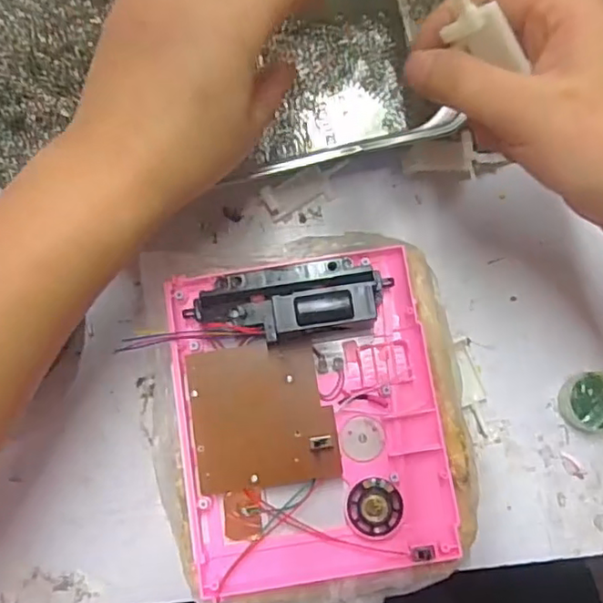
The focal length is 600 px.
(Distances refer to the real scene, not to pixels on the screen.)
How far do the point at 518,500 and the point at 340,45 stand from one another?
293 mm

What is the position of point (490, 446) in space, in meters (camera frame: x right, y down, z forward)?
(0.110, 0.084, 0.344)

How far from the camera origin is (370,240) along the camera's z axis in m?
0.336

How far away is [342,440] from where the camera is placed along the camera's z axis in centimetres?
31.6

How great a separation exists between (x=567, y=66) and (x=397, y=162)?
0.146 m

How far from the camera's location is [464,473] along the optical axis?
303mm

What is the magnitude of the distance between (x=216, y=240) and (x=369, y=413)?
0.140 metres

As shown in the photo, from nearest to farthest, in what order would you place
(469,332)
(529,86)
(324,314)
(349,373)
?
(529,86) < (324,314) < (349,373) < (469,332)

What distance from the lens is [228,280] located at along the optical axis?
1.029ft

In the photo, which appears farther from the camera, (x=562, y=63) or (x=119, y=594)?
(x=119, y=594)

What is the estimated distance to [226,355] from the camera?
0.320 m

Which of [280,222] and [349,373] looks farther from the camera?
[280,222]

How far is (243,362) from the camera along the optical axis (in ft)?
1.044

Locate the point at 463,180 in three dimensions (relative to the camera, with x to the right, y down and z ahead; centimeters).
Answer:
(10.0, -7.5, 36.9)

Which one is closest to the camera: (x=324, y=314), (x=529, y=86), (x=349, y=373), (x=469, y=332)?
(x=529, y=86)

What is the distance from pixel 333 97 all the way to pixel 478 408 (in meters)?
0.209

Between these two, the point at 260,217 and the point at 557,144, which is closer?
the point at 557,144

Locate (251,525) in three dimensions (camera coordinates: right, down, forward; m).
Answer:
(-0.026, 0.116, 0.309)

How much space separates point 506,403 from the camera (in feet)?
1.142

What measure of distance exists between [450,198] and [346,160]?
6.8 centimetres

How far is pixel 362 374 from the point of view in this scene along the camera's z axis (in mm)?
321

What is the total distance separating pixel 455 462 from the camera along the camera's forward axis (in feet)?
0.996

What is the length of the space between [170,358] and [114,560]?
0.409 feet
